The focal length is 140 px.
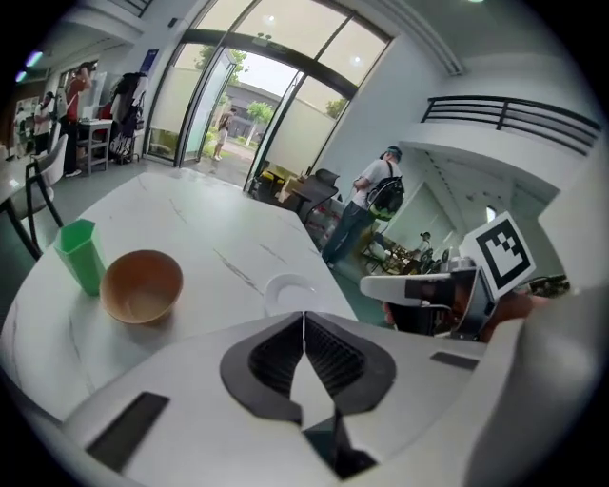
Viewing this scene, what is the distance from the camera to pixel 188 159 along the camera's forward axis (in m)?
2.274

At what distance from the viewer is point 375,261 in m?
3.505

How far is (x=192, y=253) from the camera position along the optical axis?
0.253 metres

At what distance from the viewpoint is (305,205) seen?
160.1 centimetres

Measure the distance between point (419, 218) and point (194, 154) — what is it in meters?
5.801

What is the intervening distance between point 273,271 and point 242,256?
8.2 centimetres

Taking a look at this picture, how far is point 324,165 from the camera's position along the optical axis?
235.6 cm

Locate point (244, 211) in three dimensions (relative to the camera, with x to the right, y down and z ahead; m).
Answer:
(-0.211, -0.110, 0.488)

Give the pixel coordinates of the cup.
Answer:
(81, 252)

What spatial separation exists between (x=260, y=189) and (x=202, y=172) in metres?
1.518

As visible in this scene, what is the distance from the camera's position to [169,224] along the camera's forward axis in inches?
10.60

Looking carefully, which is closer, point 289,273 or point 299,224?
point 289,273

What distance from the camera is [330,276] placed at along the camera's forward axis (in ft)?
1.392

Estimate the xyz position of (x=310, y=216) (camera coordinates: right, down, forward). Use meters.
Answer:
(0.126, -0.417, 2.281)

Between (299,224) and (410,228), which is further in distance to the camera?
(410,228)

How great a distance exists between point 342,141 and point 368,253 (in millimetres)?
2692

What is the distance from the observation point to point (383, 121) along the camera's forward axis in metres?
1.918

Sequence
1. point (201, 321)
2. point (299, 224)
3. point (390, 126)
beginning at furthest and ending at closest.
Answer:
point (390, 126) → point (299, 224) → point (201, 321)
